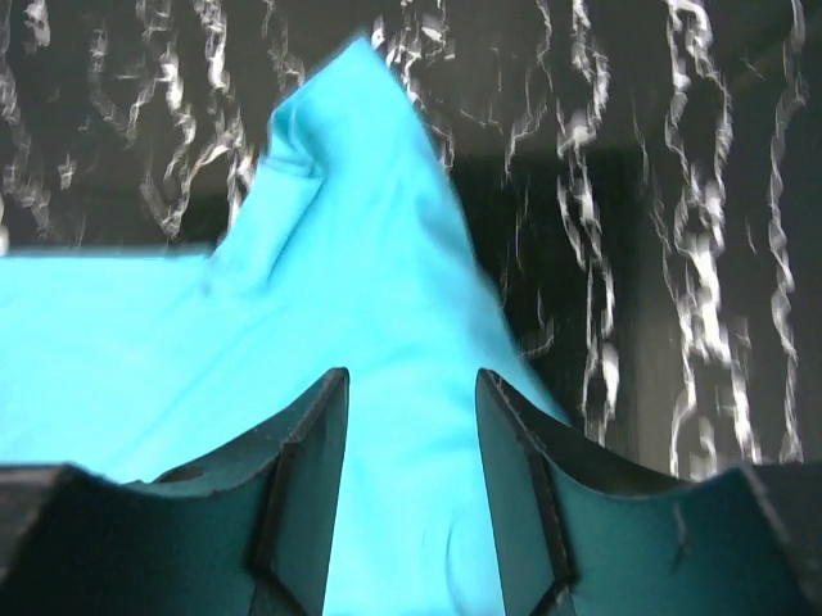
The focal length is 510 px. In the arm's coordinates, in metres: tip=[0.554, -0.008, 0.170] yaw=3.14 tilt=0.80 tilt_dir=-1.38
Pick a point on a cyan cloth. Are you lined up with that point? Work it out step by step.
Cyan cloth: pixel (141, 359)
Spot straight below the gripper: (462, 325)
Gap right in the picture ≈ -0.228 m
Gap up in the picture ≈ -0.030 m
Picture right, in the arm's axes = (cos(yaw), sin(yaw)) = (cos(3.14), sin(3.14)) = (-1.000, 0.002)
Picture up, in the arm's axes = (-sin(yaw), cos(yaw)) = (-0.002, -1.000)
Move = gap right * picture right + gap up * picture up = -0.228 * (-1.000, 0.002) + (-0.030) * (-0.002, -1.000) = (0.228, 0.030) m
Target = tip + move = (0.554, -0.008) + (0.228, 0.030) = (0.782, 0.022) m
Length of the move = sqrt(0.228^2 + 0.030^2) = 0.230 m
Lined up (within 0.02 m)? 0.230 >= 0.02, so no
